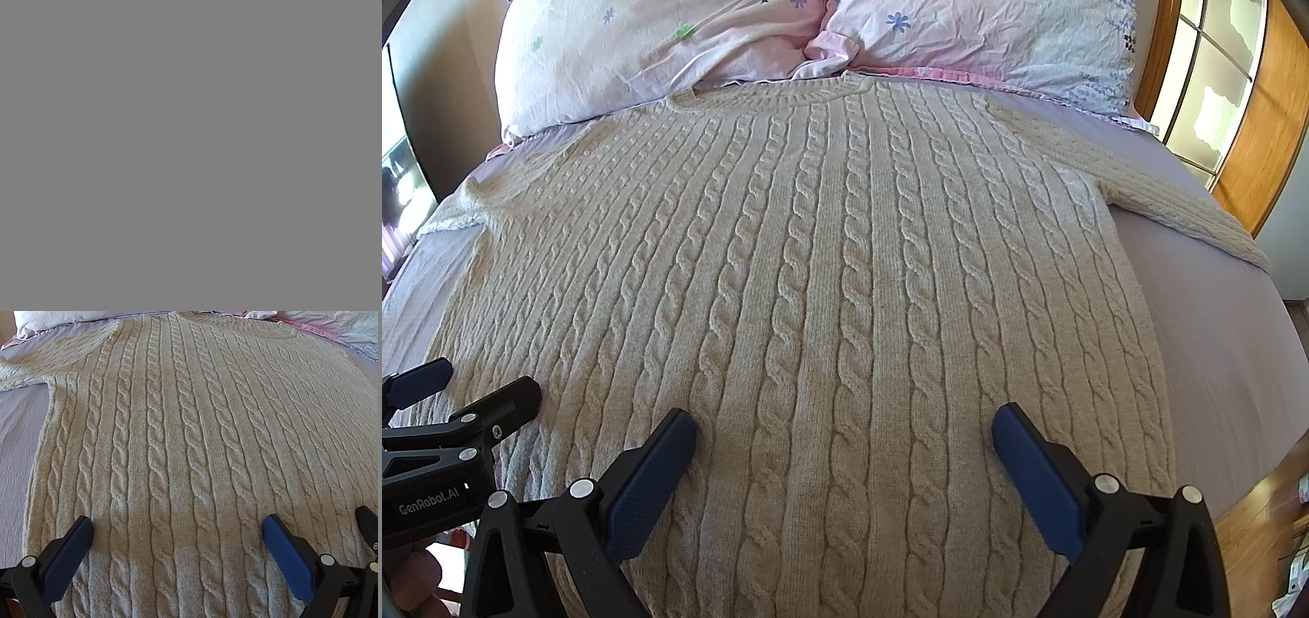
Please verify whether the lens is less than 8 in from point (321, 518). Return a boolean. True
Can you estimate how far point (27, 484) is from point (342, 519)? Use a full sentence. The direct distance between point (342, 519) and point (27, 484) works out to 10 in.
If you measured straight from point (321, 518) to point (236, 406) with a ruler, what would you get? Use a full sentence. The real-world distance between point (321, 518) and point (236, 406) is approximately 4 in.
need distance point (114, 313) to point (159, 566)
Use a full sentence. Taking depth into account, point (114, 313) and point (159, 566) are 16 in apart.
